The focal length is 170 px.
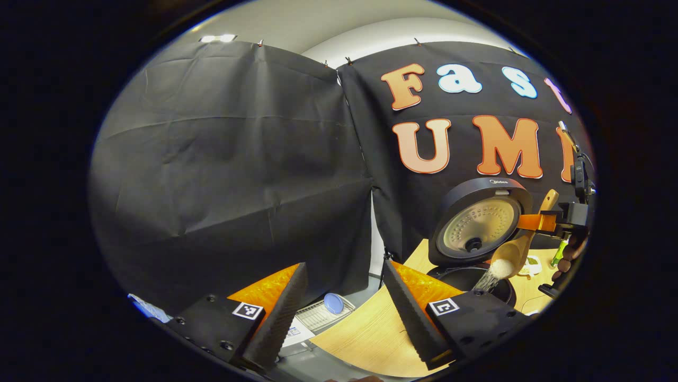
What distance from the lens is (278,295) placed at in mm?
86

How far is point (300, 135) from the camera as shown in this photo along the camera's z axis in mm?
696

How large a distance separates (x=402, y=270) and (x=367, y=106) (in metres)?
1.135

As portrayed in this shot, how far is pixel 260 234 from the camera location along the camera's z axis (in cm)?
51.2

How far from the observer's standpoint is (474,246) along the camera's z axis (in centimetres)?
27.8

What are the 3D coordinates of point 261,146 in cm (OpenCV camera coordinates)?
(-28.0, -18.4, 54.2)

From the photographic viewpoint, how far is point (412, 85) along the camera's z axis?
2.329 feet

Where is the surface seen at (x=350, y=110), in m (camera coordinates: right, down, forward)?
(0.074, -0.644, 1.056)

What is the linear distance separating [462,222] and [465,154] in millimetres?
544

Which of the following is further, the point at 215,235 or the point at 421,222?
the point at 421,222

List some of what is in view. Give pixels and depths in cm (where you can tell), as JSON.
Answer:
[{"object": "spoon", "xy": [513, 254]}, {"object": "open cooker", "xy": [477, 228], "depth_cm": 26.6}]

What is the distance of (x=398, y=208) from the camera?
1.075 meters

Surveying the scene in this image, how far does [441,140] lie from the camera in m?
0.689

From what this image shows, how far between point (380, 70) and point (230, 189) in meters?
1.149

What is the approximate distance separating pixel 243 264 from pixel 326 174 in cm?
57.4

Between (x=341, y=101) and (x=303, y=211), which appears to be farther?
(x=341, y=101)

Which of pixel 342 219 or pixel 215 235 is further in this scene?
pixel 342 219

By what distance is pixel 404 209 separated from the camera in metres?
1.030
